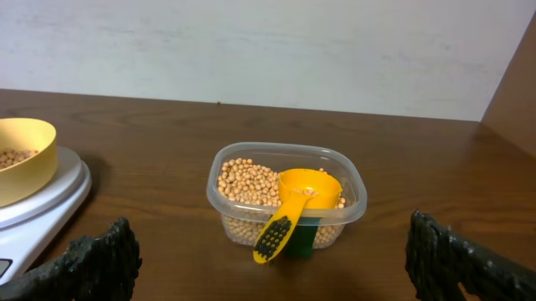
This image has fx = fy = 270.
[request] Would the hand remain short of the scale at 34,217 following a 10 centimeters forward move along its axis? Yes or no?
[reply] Yes
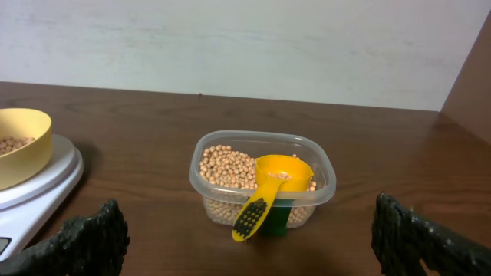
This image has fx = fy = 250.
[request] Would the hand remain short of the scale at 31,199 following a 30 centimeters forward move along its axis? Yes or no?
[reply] No
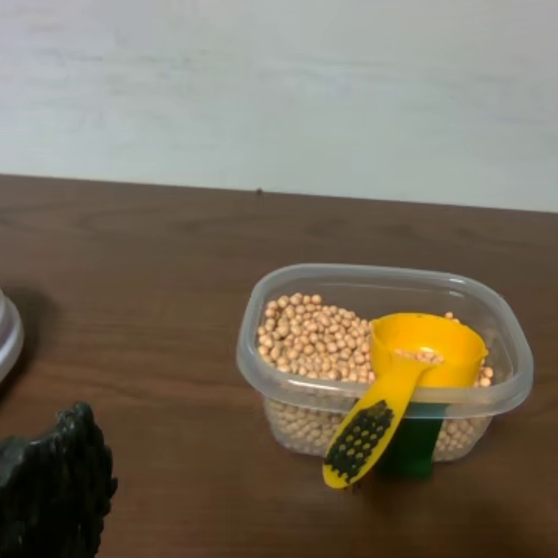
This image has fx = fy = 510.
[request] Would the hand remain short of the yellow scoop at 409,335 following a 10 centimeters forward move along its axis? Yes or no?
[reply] Yes
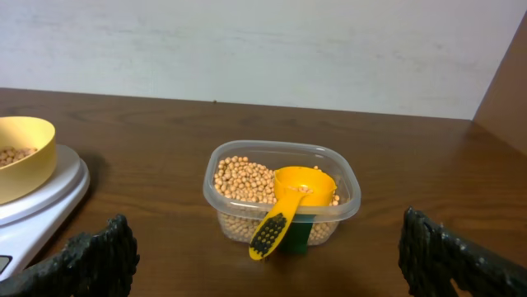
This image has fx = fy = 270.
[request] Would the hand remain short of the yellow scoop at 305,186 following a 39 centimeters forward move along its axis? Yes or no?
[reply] No
